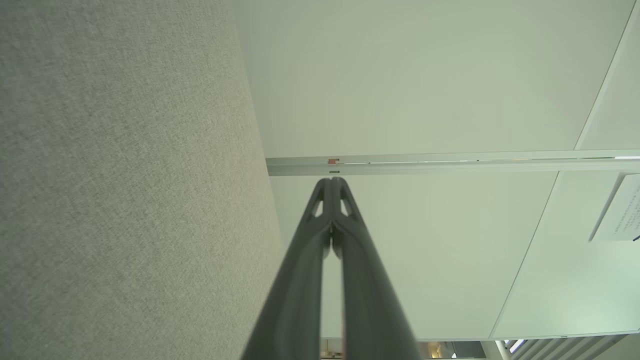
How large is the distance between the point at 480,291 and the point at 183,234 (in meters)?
1.14

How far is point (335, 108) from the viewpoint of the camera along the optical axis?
71.2 cm

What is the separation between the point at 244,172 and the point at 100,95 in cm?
21.1

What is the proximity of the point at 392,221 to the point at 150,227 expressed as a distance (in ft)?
2.55

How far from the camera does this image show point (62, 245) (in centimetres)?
12.5

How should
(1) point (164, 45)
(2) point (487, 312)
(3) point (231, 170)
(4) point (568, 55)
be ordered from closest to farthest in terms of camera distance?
1. (1) point (164, 45)
2. (3) point (231, 170)
3. (4) point (568, 55)
4. (2) point (487, 312)

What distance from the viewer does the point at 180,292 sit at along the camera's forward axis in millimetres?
211

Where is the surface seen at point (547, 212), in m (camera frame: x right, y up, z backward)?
(0.753, -0.132, -0.772)

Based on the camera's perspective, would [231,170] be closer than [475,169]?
Yes

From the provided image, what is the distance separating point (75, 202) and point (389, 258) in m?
0.94

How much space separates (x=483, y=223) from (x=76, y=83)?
3.249 feet

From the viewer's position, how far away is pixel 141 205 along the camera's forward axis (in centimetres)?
17.4

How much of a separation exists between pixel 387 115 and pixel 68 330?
0.72m

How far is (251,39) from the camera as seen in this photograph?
0.64 meters

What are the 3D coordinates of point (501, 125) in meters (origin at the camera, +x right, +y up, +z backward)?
(0.515, 0.131, -0.673)

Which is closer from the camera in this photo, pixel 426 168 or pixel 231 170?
pixel 231 170

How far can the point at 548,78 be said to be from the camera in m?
0.60

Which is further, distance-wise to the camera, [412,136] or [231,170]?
[412,136]

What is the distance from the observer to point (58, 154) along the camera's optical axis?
0.12 metres

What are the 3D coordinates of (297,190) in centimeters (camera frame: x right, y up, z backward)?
(-7.2, -6.3, -85.0)

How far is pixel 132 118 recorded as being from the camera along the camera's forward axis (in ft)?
0.55

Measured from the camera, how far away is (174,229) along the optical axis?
0.21m

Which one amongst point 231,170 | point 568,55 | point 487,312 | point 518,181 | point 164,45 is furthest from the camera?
point 487,312
